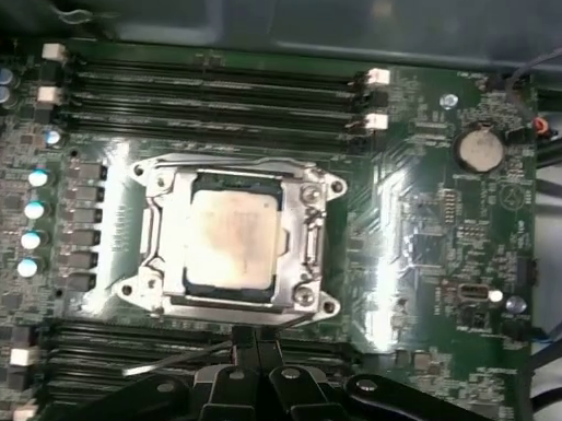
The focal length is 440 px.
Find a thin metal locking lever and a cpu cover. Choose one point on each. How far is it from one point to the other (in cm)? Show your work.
Thin metal locking lever: pixel (175, 360), depth ≈ 19.4 cm
Cpu cover: pixel (308, 238), depth ≈ 19.8 cm
Difference across the image ≈ 8.1 cm
Depth difference = 19.8 - 19.4 = 0.4 cm
Straight-line distance = √(difference across the image² + depth difference²) = √(8.1² + 0.4²) = 8.1 cm
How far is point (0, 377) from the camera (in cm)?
19.8
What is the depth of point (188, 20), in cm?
19.3
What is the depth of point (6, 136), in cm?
20.8
